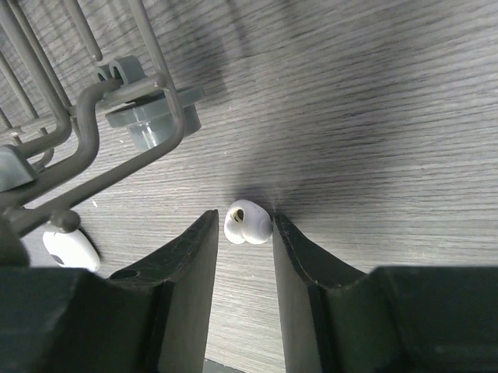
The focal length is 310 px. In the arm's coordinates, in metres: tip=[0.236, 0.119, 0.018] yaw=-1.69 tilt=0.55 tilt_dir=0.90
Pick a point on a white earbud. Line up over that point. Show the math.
White earbud: at (247, 223)
Where the gripper would land: (244, 222)
Offset right in the picture ≈ 0.003 m
Offset up in the picture ≈ 0.003 m
Picture right, in the arm's axes = (cos(yaw), sin(yaw)) = (cos(-1.69), sin(-1.69)) = (-0.119, -0.993)
Picture up, in the arm's axes = (-sin(yaw), cos(yaw)) = (0.993, -0.119)
Move = offset right · picture right + offset up · picture up = 0.003 · (-0.119, -0.993) + 0.003 · (0.993, -0.119) = (0.003, -0.003) m
Goal = tip + move = (0.236, 0.119) + (0.003, -0.003) = (0.239, 0.116) m
Distance to move = √(0.003² + (-0.003)²) = 0.004 m
Lined up before moving (within 0.02 m)? 0.004 < 0.02, so yes
